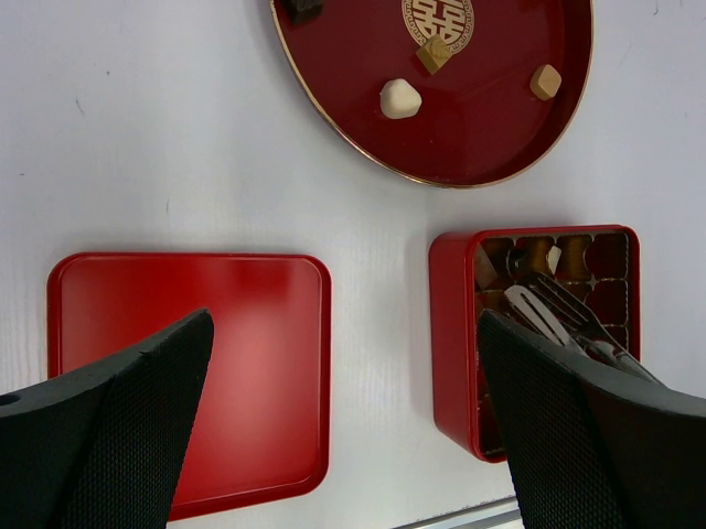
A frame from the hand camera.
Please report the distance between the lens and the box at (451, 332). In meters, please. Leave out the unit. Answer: 0.347
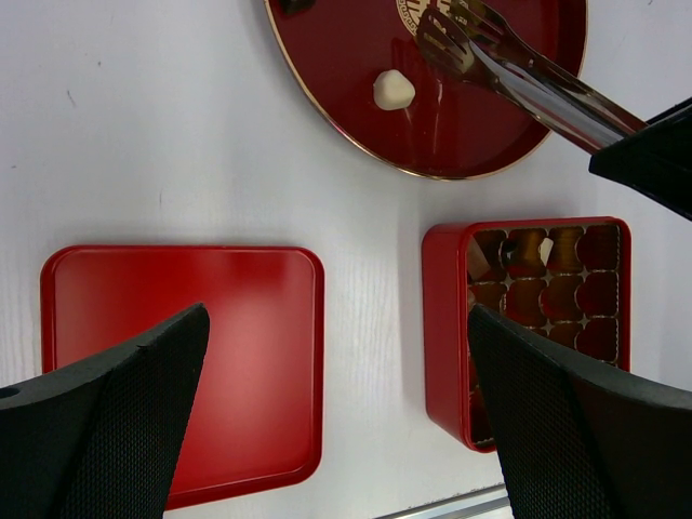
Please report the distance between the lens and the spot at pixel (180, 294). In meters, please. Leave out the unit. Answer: 0.298
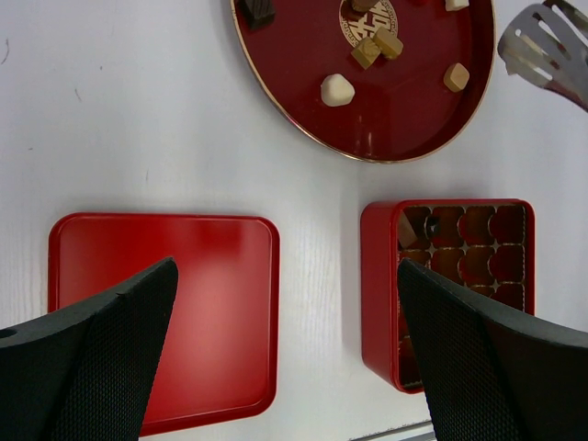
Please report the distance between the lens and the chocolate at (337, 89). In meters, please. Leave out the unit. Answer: 0.342
